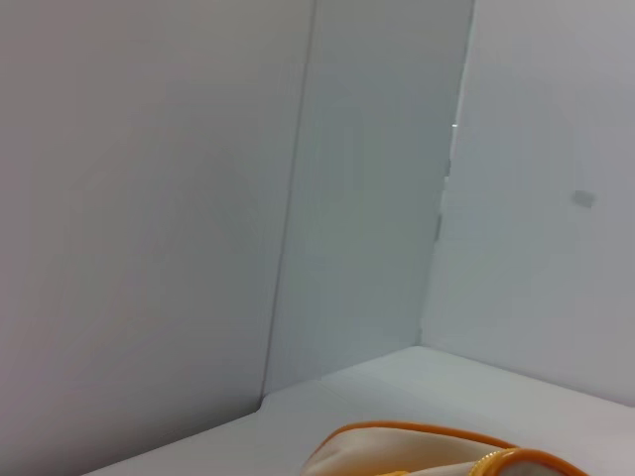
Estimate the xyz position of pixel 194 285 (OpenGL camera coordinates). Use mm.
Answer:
(-101, -39, -527)

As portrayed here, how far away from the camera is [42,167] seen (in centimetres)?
39.4

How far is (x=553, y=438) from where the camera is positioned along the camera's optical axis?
66.9 centimetres

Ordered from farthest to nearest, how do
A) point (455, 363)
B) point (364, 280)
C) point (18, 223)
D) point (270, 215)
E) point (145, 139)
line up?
point (455, 363), point (364, 280), point (270, 215), point (145, 139), point (18, 223)

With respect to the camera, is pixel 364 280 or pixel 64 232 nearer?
pixel 64 232

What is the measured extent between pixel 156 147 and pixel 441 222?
0.615 meters

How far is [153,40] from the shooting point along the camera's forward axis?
0.451 meters

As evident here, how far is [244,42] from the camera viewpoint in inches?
21.03

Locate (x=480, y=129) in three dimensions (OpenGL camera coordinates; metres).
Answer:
(0.266, 0.175, -0.952)

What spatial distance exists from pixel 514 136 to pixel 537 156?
1.85 inches

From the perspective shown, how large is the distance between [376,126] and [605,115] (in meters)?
0.342

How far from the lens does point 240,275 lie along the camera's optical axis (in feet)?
1.898

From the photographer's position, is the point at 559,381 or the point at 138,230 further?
the point at 559,381

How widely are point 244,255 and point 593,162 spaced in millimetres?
555

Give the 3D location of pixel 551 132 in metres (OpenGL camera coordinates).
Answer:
(0.351, 0.159, -0.892)

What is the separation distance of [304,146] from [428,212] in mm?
365

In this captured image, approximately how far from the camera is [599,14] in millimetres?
861

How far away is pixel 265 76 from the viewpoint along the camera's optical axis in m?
0.565

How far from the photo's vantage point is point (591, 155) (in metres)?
0.861

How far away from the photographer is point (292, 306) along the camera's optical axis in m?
0.665

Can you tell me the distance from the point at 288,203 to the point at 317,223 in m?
0.067

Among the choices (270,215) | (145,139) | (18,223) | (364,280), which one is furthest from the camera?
(364,280)
